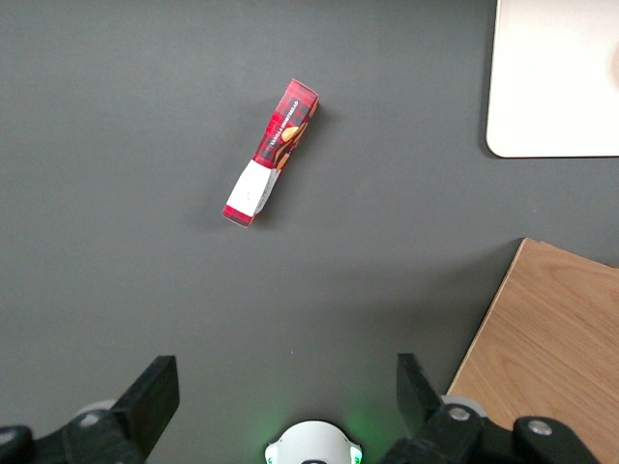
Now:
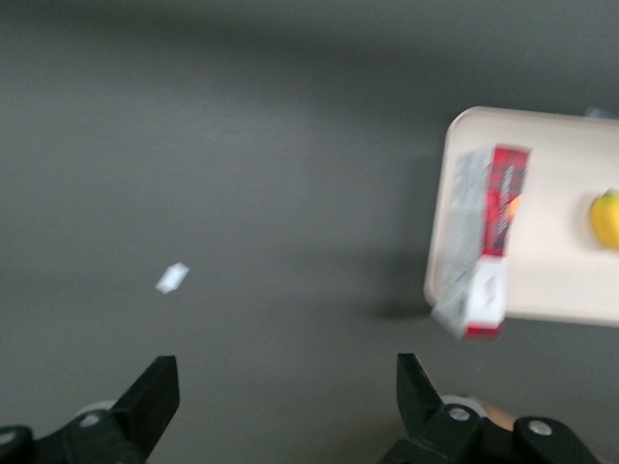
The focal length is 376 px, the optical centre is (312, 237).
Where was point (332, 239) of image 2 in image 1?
[404, 105]
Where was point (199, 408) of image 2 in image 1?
[302, 265]
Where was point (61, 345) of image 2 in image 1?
[186, 221]
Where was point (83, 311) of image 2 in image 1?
[202, 190]
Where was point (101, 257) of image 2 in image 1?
[213, 141]
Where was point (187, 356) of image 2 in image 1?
[289, 220]
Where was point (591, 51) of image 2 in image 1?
out of view
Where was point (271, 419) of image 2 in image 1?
[362, 269]
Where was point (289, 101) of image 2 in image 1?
out of view
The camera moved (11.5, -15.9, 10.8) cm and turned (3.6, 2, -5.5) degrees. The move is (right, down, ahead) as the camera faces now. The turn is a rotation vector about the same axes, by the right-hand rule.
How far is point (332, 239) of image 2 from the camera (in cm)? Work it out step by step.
In image 1: (404, 105)
Lens distortion: small
Corrected for the turn = (404, 105) rotated by (-3.6, -2, 5.5) degrees = (399, 140)
Shift in y = 140 − 239 = -99 px
Pixels from centre = 140 − 237 = -97 px
Depth = (focal length × move down − pixels from centre × move ahead) / shift = (376 × (-15.9) − (-97) × 10.8) / (-99) = (-5978.4 − (-1047.6)) / (-99) = -4930.8 / (-99) = 49.8 cm
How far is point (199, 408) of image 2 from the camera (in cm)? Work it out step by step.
In image 1: (302, 265)
Lens distortion: small
Corrected for the turn = (302, 265) rotated by (-3.6, -2, 5.5) degrees = (285, 287)
Shift in y = 287 − 408 = -121 px
Pixels from centre = 287 − 237 = 50 px
Depth = (focal length × move down − pixels from centre × move ahead) / shift = (376 × (-15.9) − 50 × 10.8) / (-121) = (-5978.4 − 540) / (-121) = -6518.4 / (-121) = 53.9 cm
